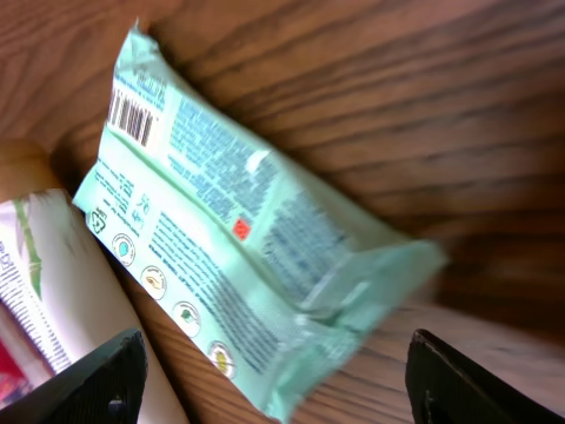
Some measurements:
In this picture, the barcode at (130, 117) is positioned, with respect to the glossy green tea packet, to the left.
The vertical direction in the image that takes the gripper toward the barcode is up.
